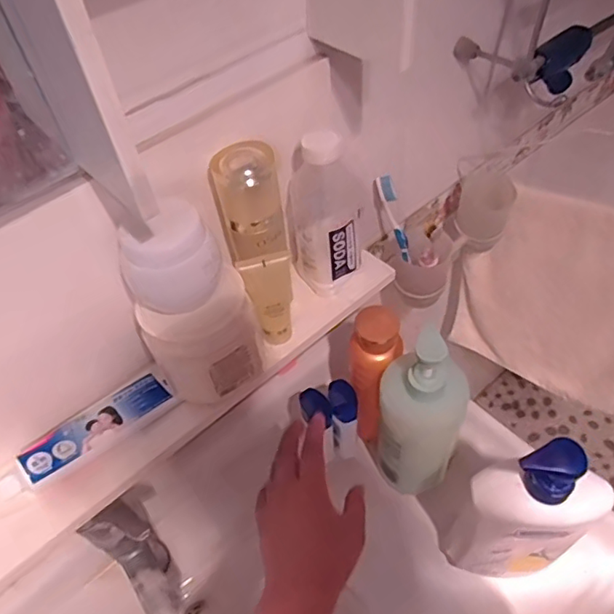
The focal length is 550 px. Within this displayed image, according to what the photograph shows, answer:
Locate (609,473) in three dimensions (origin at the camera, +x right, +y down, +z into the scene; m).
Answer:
(0.764, 0.420, 1.399)

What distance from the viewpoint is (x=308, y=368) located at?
71.3 centimetres

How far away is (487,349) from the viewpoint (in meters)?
0.94

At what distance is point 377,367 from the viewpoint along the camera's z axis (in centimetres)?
58.3

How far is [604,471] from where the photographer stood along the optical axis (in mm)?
1395

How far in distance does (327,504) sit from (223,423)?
0.766 ft

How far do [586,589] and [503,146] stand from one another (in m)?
0.56

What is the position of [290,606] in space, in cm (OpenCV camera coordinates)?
(-1.2, 21.3, 39.4)

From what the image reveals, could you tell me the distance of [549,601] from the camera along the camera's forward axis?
61.2 cm

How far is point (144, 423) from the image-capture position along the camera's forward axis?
47.8cm

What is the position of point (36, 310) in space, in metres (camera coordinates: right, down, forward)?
(-0.235, 0.003, 0.480)

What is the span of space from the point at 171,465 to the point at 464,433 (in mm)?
355

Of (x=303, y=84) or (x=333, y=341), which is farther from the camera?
(x=333, y=341)

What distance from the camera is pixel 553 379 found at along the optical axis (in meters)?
0.87

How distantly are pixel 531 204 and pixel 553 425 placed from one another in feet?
3.06

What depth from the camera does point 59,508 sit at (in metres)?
0.43

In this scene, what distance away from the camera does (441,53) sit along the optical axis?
595mm

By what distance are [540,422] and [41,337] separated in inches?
52.82

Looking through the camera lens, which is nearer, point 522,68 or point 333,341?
point 522,68

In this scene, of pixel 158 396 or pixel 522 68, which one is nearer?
pixel 158 396

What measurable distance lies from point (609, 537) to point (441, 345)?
304 mm

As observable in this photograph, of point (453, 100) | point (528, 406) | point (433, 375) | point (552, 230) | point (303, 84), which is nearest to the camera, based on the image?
point (303, 84)

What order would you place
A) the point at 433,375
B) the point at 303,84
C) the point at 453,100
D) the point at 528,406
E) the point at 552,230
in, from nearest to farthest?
the point at 303,84 → the point at 433,375 → the point at 453,100 → the point at 552,230 → the point at 528,406
